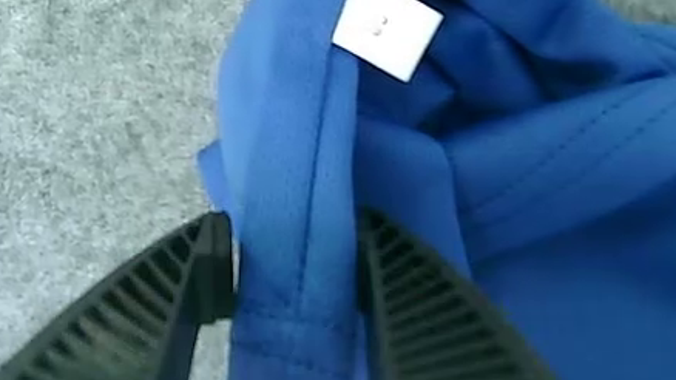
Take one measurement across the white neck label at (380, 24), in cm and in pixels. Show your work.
True size ≈ 1.6 cm
Opposite edges: (345, 5), (424, 49)
Apparent size = √((424 − 345)² + (49 − 5)²) = 90 px
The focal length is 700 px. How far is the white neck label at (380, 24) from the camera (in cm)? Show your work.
Depth = focal length × true size ÷ apparent size = 700 × 1.6 ÷ 90 = 12.4 cm
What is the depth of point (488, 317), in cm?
9.9
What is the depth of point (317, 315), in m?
0.121
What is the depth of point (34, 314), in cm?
18.2
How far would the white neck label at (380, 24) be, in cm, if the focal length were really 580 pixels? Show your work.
Depth = focal length × true size ÷ apparent size = 580 × 1.6 ÷ 90 = 10.3 cm
